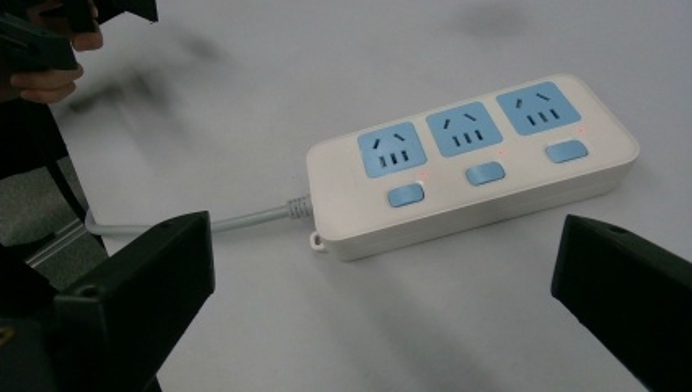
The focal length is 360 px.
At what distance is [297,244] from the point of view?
0.219 meters

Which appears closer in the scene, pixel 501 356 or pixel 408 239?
pixel 501 356

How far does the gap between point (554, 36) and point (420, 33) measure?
0.103 metres

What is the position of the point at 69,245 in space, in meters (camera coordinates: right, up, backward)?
(-0.995, -0.180, -1.269)

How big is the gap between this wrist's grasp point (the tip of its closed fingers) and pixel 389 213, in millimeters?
71

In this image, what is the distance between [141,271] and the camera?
0.207ft

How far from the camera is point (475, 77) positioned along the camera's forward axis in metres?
0.261

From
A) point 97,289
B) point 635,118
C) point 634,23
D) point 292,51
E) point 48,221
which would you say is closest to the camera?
point 97,289

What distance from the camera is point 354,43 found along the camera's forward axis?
0.321 meters

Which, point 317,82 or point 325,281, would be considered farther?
point 317,82

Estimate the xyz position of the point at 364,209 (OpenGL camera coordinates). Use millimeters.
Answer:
(10, -7, -187)

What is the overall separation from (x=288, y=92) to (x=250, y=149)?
0.065 metres

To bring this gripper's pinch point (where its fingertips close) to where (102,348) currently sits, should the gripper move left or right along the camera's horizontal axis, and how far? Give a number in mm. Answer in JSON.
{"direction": "left", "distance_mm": 46}

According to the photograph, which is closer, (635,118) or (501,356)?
(501,356)

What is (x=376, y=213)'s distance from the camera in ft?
0.604

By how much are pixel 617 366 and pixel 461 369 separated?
0.064m

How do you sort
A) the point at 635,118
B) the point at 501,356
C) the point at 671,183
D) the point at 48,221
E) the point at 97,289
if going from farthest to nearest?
the point at 48,221, the point at 635,118, the point at 671,183, the point at 501,356, the point at 97,289

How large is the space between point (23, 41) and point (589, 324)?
0.334 meters

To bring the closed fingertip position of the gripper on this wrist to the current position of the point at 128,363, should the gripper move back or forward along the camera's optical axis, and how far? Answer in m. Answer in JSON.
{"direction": "back", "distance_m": 0.055}

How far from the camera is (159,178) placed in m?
0.282

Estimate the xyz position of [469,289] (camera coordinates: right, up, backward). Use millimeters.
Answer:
(63, -48, -180)

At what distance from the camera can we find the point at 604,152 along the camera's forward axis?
17.3 cm

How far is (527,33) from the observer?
0.274 m

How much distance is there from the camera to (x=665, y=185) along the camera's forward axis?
0.186m

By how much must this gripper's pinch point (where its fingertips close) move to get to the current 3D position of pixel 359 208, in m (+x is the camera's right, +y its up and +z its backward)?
(-0.001, 0.000, -0.075)

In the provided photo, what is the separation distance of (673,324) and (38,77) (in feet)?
1.370

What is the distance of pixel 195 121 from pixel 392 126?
7.51 inches
